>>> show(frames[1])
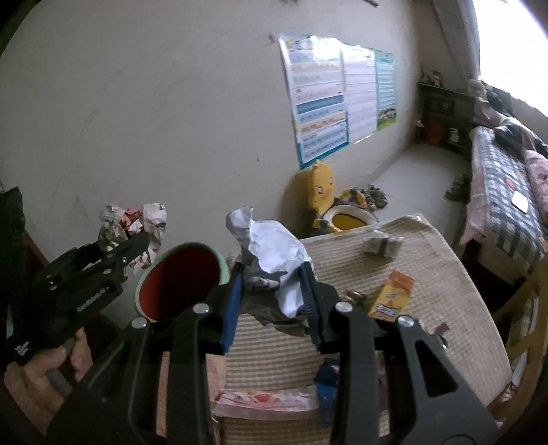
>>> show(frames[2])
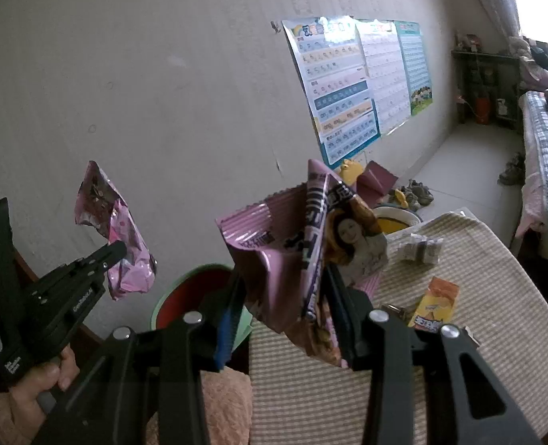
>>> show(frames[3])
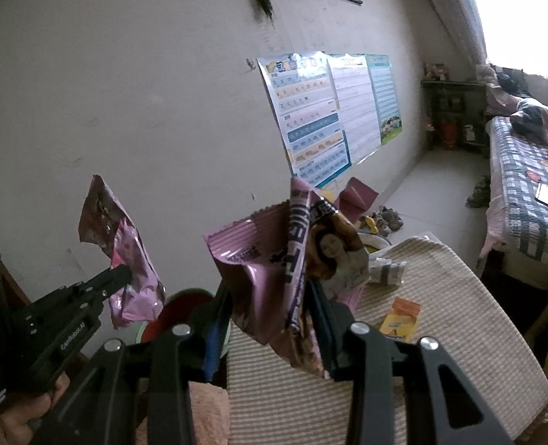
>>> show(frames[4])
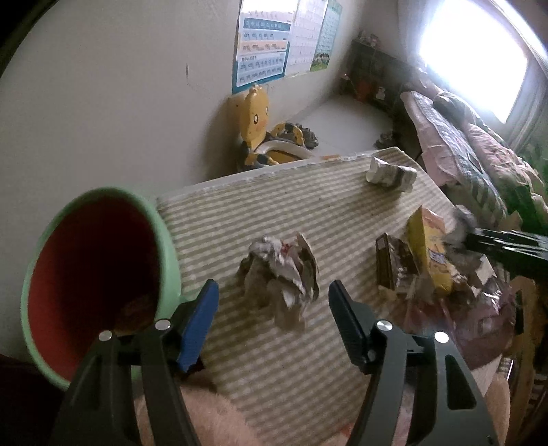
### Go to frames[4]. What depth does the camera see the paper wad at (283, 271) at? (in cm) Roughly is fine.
About 15 centimetres

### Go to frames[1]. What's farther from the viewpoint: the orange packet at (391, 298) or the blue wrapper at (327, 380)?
The orange packet

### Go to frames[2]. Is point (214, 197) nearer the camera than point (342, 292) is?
No

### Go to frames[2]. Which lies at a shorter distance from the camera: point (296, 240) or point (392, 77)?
Point (296, 240)

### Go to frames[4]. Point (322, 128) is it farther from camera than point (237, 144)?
Yes

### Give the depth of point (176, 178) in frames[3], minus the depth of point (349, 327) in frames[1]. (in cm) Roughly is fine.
57 centimetres

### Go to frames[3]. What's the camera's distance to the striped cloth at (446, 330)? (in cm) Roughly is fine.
About 30 centimetres

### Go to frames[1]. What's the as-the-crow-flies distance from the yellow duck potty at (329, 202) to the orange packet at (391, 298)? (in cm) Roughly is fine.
About 72 centimetres

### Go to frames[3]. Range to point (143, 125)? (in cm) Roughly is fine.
About 53 centimetres

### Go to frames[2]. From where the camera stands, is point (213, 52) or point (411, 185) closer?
Point (213, 52)

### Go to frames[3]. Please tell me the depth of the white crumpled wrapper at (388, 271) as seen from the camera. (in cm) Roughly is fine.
About 41 centimetres

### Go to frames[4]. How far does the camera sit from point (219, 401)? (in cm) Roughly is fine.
About 13 centimetres

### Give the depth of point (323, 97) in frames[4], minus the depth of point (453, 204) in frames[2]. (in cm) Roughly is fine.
49 centimetres

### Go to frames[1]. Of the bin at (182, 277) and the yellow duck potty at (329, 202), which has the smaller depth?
The bin

